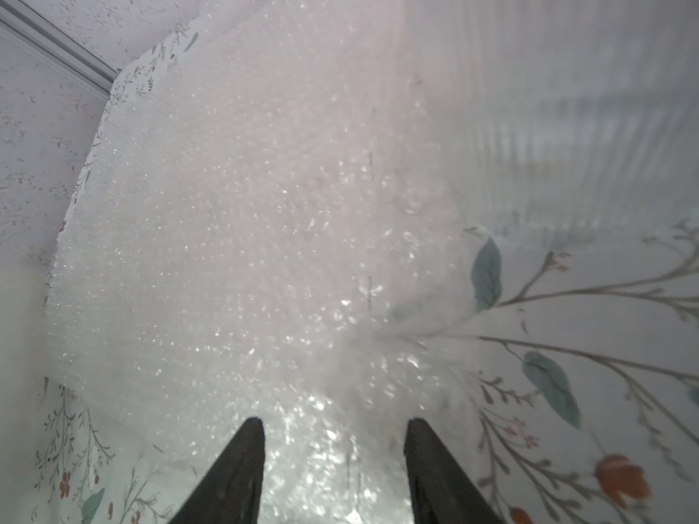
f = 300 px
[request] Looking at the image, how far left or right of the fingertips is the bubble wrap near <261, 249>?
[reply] Left: 48 mm.
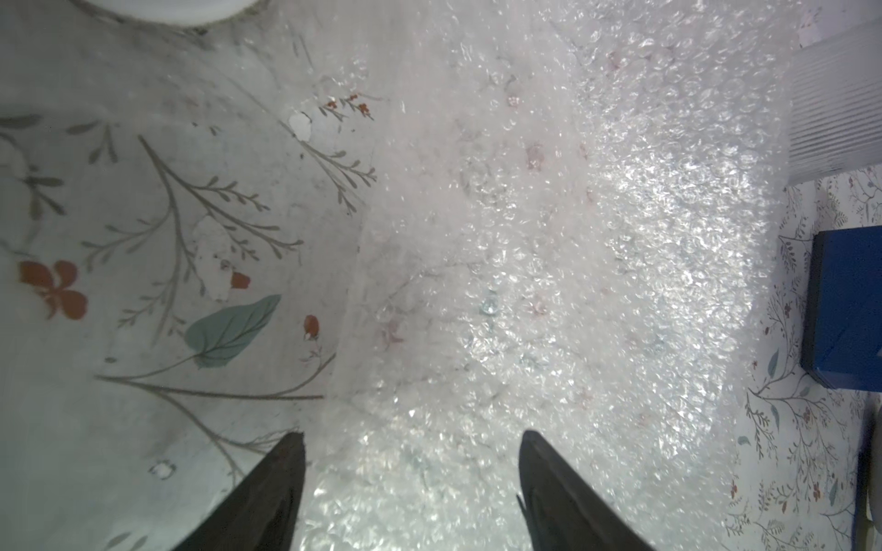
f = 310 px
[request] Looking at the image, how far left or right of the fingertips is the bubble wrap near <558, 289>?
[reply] Right: 74 mm.
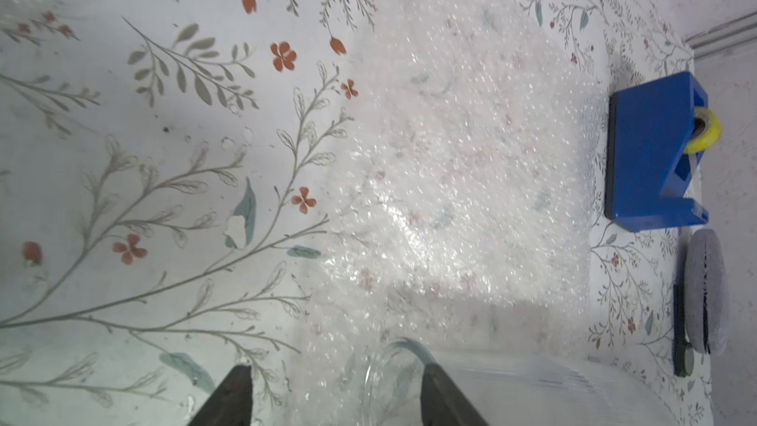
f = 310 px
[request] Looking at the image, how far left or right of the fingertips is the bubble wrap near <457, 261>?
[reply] Right: 79 mm.
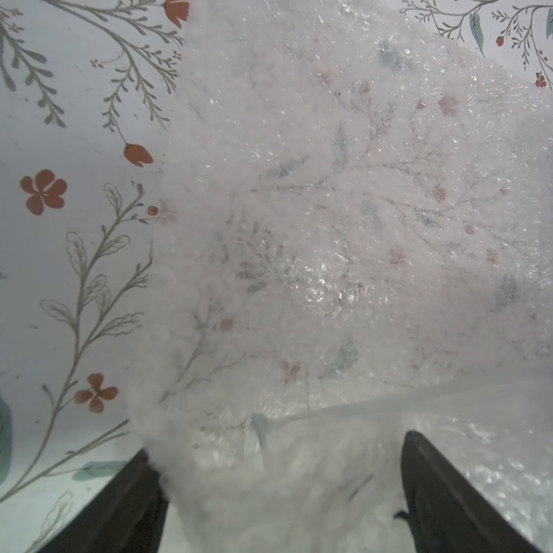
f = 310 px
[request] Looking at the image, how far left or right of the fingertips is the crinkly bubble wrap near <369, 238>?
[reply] Right: 39 mm.
